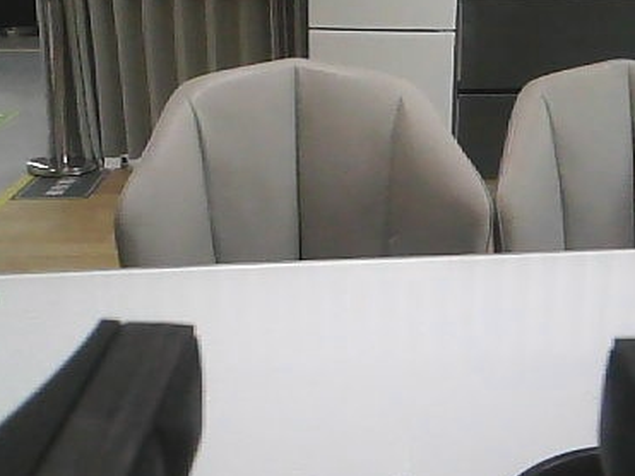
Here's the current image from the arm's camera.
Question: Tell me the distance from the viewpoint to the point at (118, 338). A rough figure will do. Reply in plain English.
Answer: The distance from the camera to the point at (118, 338) is 11 centimeters.

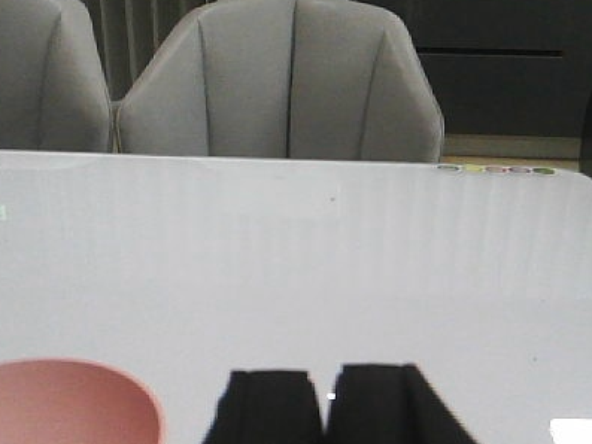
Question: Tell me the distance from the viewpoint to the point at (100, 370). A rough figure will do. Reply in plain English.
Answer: The distance from the camera to the point at (100, 370) is 37 centimeters.

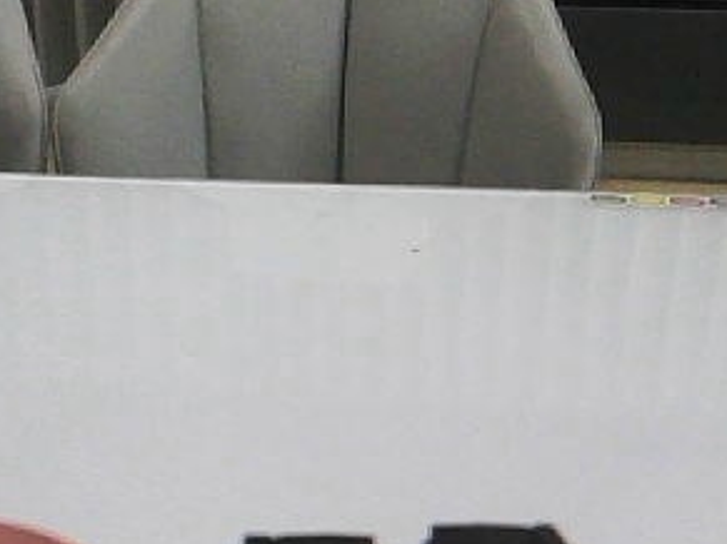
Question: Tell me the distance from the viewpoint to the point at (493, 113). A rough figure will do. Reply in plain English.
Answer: The distance from the camera to the point at (493, 113) is 110 centimeters.

